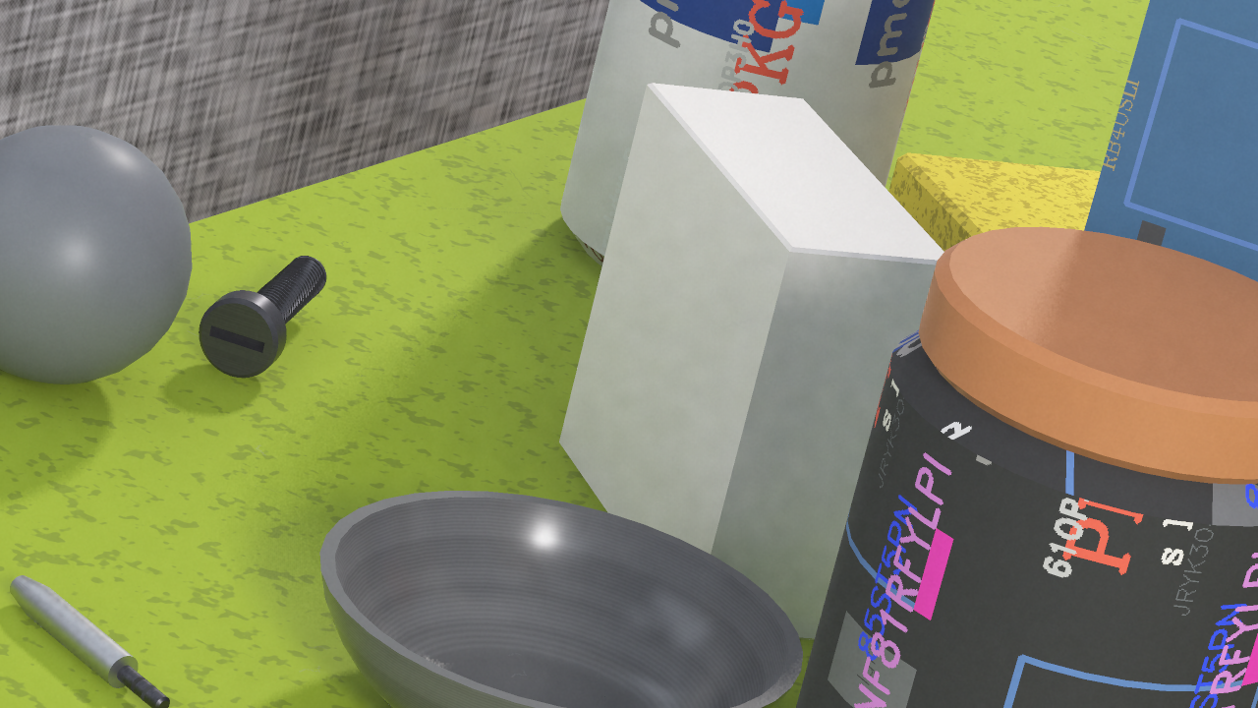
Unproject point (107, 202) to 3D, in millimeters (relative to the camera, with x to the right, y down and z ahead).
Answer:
(-112, -33, 1004)

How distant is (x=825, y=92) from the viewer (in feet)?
3.747

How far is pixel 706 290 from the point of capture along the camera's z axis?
0.995m

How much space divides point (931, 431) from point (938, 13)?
0.681 metres

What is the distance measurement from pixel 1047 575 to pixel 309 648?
22.2 centimetres

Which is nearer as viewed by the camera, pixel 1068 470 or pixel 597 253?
pixel 1068 470

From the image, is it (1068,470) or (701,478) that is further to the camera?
(701,478)

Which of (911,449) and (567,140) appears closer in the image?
(911,449)

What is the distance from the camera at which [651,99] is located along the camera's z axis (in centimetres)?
103.1

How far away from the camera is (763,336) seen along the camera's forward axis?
96.6 centimetres

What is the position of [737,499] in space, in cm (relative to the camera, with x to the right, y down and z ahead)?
(2.3, 3.0, 97.9)

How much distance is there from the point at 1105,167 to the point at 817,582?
0.186 meters

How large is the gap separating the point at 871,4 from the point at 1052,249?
1.105 ft

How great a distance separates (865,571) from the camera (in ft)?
2.597

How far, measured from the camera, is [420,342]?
1.104 m

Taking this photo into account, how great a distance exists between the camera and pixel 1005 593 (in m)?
0.769

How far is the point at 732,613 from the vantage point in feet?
3.119

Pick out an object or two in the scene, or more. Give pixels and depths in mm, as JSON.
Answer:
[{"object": "bolt", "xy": [258, 320], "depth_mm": 1053}, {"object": "ball", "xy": [85, 254], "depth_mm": 1000}]
